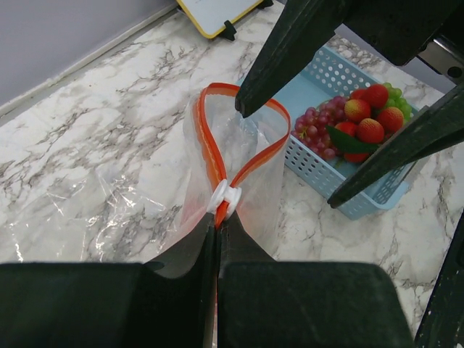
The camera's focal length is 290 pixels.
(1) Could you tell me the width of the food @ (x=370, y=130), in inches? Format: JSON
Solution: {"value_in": 1.5}
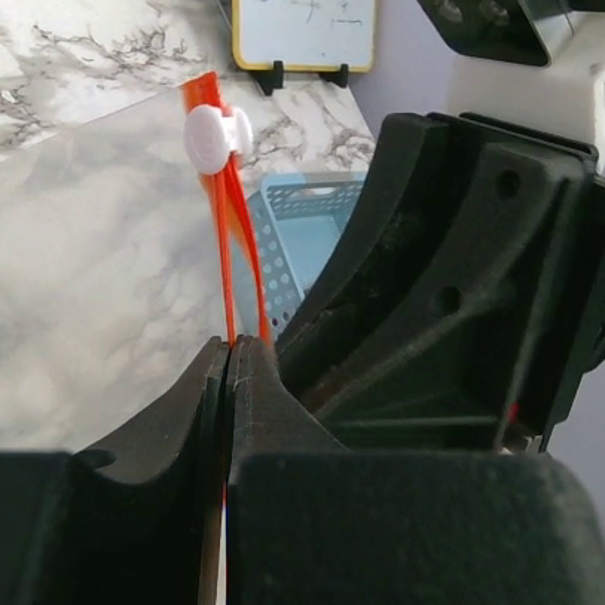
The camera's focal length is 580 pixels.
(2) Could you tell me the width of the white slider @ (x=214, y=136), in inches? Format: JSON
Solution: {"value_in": 0.6}
